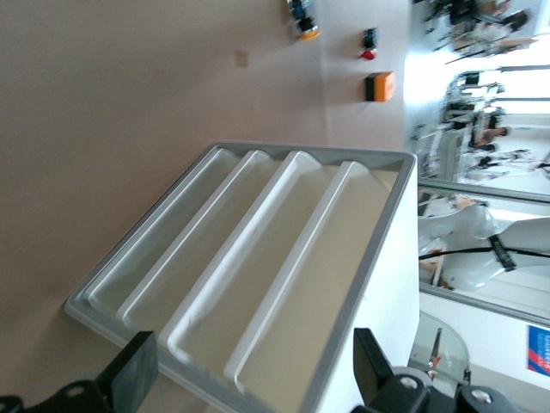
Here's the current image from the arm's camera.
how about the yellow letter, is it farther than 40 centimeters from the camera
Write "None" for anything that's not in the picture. None
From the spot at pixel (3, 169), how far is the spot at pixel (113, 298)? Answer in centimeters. 15.7 centimeters
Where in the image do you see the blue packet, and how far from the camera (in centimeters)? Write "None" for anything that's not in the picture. None
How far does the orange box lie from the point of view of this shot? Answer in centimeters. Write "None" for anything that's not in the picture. 95.0 centimeters
